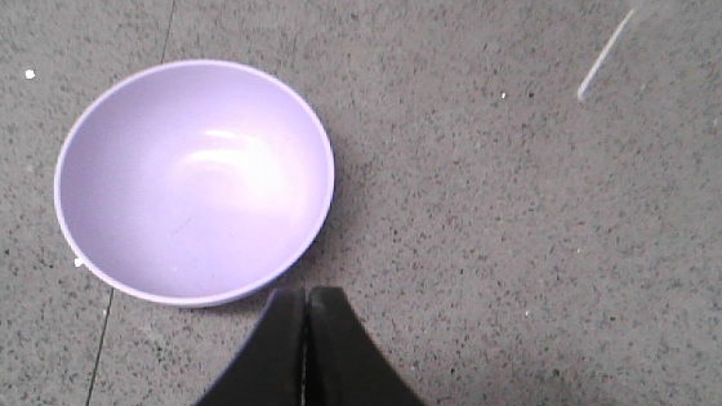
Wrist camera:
Operator: how far sideways is the bowl from the tool tip
I need it in cm.
Robot: 6.0 centimetres to the left.
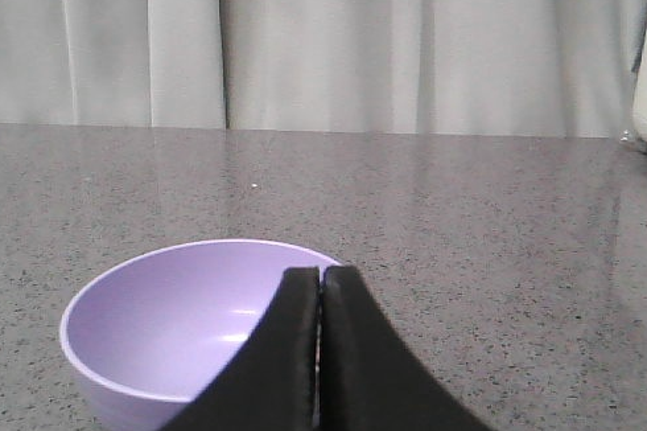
Operator: how far sideways is the lavender bowl from the tool tip
I need it in cm.
Robot: 8.2 centimetres to the left.
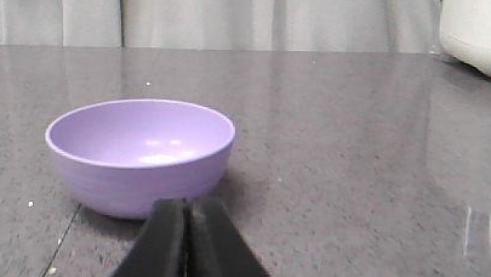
Operator: how far sideways is the lavender bowl from the tool tip
I need it in cm.
Robot: 4.6 centimetres to the left.
